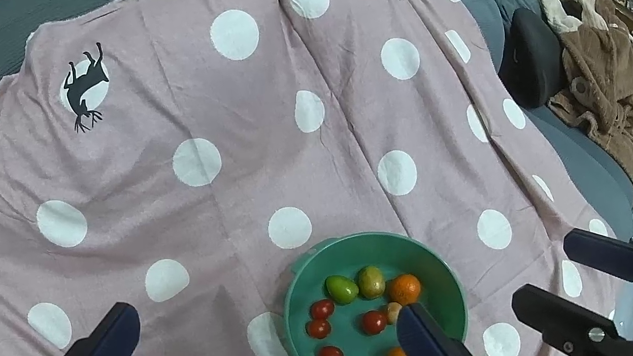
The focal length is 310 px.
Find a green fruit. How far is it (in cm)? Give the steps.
Pixel: (341, 288)
Edges: (326, 290), (358, 290)
Span in pixels = 358 - 326 = 32 px
Real span: about 4.1 cm
Depth = focal length * real span / span in pixels = 310 * 4.1 / 32 = 39.7 cm
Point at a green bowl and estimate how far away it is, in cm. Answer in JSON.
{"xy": [444, 271], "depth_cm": 32.4}
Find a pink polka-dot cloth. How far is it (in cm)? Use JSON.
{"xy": [221, 139], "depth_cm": 40.4}
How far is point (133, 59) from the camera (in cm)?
31.5
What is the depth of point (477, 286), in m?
0.380
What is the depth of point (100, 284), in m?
0.399
